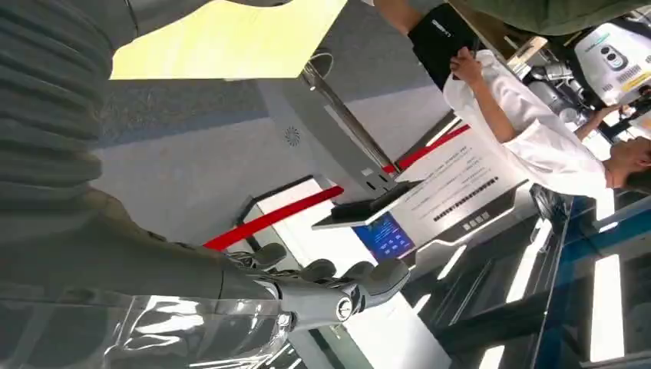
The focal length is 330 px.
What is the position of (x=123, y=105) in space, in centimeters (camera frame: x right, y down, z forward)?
(-91.2, -36.5, 148.2)

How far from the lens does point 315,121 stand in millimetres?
1559

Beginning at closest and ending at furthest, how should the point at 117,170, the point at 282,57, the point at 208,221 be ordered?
the point at 282,57 → the point at 117,170 → the point at 208,221

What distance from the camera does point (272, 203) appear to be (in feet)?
12.246

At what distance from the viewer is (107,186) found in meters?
1.870

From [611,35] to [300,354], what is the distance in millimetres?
3710

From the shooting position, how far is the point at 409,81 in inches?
141.88

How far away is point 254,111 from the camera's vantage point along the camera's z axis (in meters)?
2.178

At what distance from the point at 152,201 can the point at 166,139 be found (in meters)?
0.658

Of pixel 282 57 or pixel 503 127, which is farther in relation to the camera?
pixel 503 127

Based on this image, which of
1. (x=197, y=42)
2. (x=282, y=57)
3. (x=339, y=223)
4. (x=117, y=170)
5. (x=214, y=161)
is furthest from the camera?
(x=214, y=161)

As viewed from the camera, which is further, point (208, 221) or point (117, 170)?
point (208, 221)

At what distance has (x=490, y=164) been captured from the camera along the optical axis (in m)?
4.858

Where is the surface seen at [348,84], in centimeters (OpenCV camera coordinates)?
(18.4, -85.4, 276.5)

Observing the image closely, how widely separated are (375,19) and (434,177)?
136.89 inches

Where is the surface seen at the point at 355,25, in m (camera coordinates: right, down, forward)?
(0.193, -1.044, 2.145)

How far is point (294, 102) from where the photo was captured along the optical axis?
157.2 centimetres

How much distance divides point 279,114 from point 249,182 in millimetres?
1599

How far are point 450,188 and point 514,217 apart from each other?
1.002 metres

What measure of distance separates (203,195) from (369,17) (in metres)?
1.846

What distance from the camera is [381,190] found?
4.723 feet

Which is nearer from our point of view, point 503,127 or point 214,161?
point 503,127

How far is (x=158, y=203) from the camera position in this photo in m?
2.385
